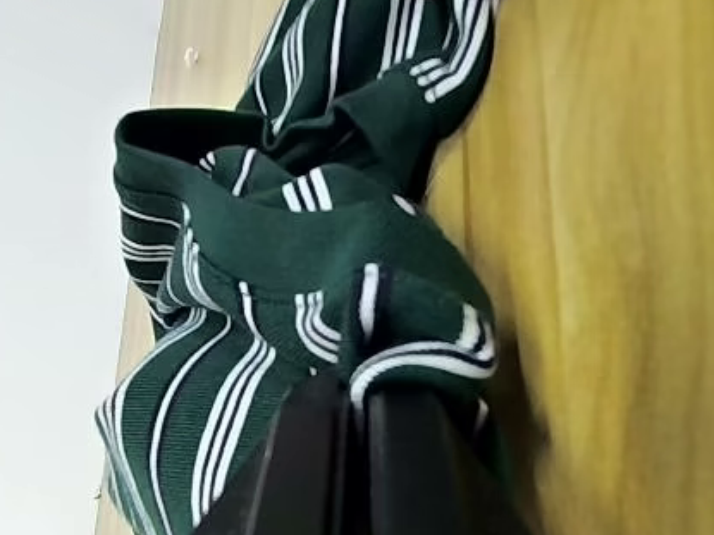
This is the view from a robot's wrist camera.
Given the spot at pixel [7, 444] and the T-shirt located at [283, 241], return the one farther from the camera. Use a full sentence.
Answer: Checking the spot at pixel [7, 444] against the T-shirt located at [283, 241], the farther from the camera turns out to be the spot at pixel [7, 444].
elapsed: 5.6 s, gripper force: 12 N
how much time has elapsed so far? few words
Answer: 5.6 s elapsed
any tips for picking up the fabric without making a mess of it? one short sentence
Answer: Pinch a raised fold and lift slowly so it doesn't snag or bunch up more.
Work out whether the spot at pixel [677, 207] or the spot at pixel [499, 265] is the more distant one. Use a full sentence.
Answer: Between the spot at pixel [499, 265] and the spot at pixel [677, 207], the one that lies farther from the camera is the spot at pixel [499, 265].
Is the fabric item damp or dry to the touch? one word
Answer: Unknown
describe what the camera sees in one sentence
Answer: A crumpled dark green fabric item with white stripes lies on a yellowish-brown wood-look surface, with dark gripper fingers at the bottom edge.
Less than 30 centimeters from the camera: is that where the spot at pixel [344, 57] is?
Answer: Yes.
From the camera, how far is the spot at pixel [503, 31] in centimetres? Use a full sentence.
Answer: The picture puts the spot at pixel [503, 31] at a depth of 13.4 centimeters.
